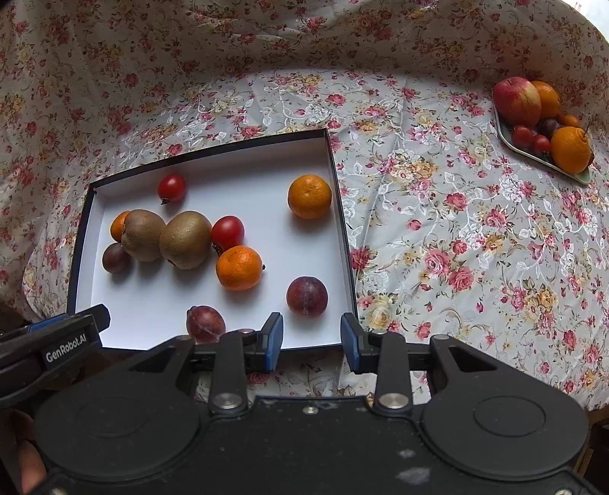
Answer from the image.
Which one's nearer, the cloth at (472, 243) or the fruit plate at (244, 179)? the cloth
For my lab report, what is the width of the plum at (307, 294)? roughly 3.4 cm
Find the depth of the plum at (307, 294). roughly 22.5 cm
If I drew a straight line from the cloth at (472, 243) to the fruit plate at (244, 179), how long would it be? roughly 25.4 cm
